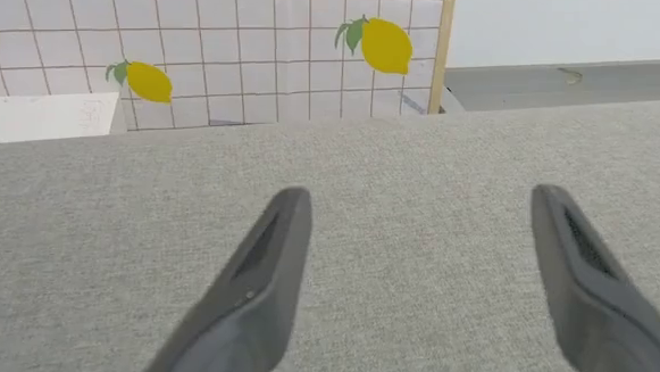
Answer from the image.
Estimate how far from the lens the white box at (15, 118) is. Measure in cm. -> 74.7 cm or so.
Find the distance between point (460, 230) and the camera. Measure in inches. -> 9.7 in or so.
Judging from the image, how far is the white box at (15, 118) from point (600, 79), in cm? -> Approximately 116.6 cm.
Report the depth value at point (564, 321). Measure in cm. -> Around 10.1 cm.
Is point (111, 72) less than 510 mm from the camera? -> no
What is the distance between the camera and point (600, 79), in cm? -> 125.2 cm.
